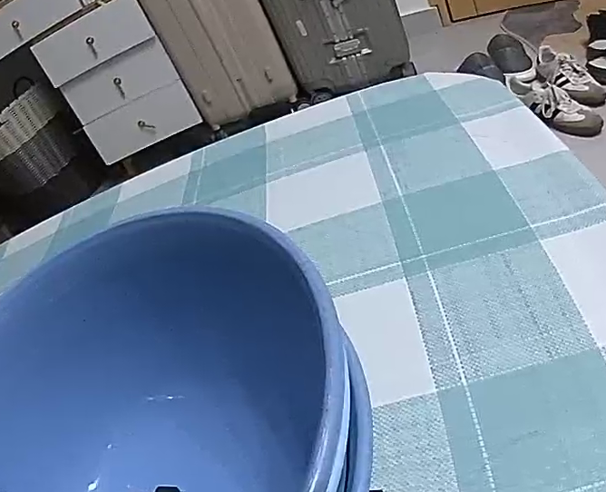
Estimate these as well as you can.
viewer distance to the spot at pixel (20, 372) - 8.0 in.
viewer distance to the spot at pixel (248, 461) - 6.6 in.
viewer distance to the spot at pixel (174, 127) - 73.3 in.
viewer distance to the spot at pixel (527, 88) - 53.4 in.
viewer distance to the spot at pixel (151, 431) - 7.8 in.
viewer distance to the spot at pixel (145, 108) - 71.5 in.
